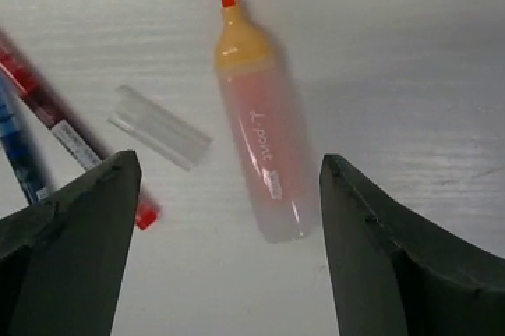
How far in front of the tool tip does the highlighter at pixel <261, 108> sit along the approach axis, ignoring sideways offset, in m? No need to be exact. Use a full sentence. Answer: The forward distance from the fingertips along the gripper's pointing direction to the highlighter at pixel <261, 108> is 0.05 m.
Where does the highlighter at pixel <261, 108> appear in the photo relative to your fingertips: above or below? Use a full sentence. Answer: In the photo, the highlighter at pixel <261, 108> is above the fingertips.
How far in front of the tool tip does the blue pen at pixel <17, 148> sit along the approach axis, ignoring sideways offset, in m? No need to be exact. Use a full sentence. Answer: The forward distance from the fingertips along the gripper's pointing direction to the blue pen at pixel <17, 148> is 0.05 m.
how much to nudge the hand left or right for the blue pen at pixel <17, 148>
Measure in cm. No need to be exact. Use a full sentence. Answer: Relative to the jaws, the side-to-side position of the blue pen at pixel <17, 148> is 9 cm to the left.
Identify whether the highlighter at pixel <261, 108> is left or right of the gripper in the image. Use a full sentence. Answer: To center on the highlighter at pixel <261, 108>, the arm must translate right.
